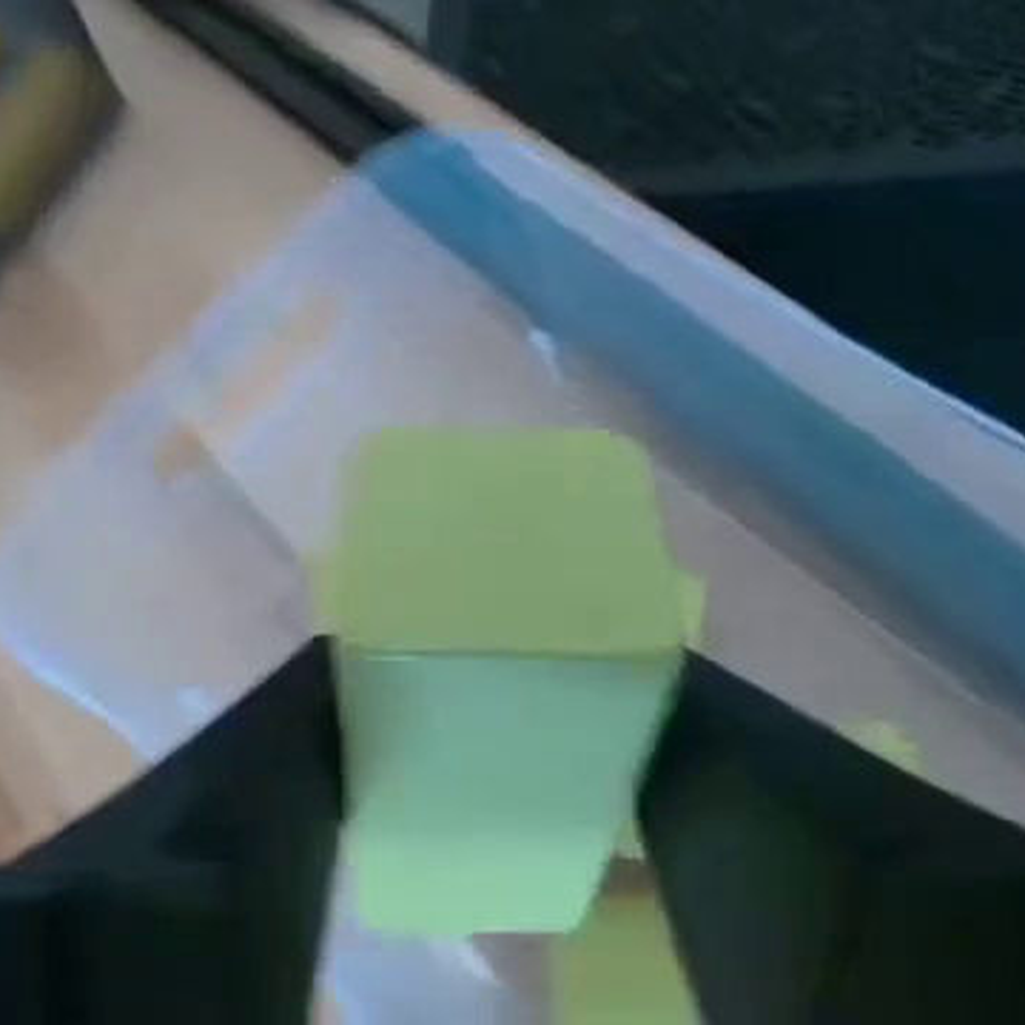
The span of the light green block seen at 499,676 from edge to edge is 31mm.
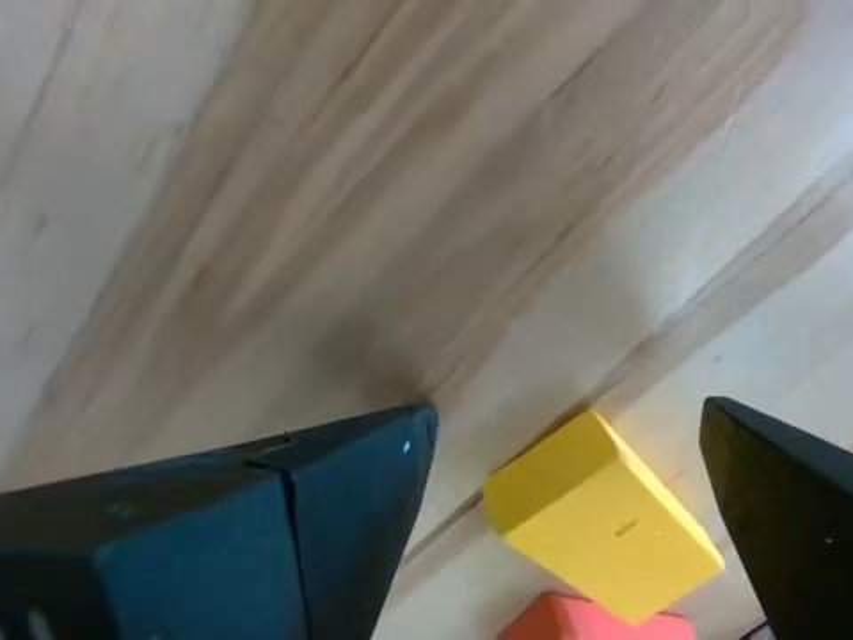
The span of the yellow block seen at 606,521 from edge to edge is 29mm.
